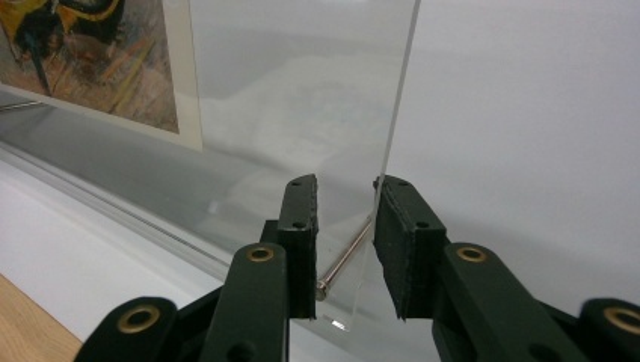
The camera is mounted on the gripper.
range offset the spot at column 88, row 258 behind the spot at column 559, row 234 ... 0.043 meters
closest between the spot at column 479, row 236 and the spot at column 596, row 311 ... the spot at column 596, row 311
depth of the spot at column 510, row 157 ... 0.183 meters
camera range to the spot at column 86, row 291 ... 0.181 meters
the spot at column 613, row 180 z distance from camera ... 0.165 meters
spatial distance the spot at column 613, row 180 to the spot at column 86, row 291 ... 0.286 meters
the spot at column 479, row 236 distance from the spot at column 559, row 234 ... 0.035 meters
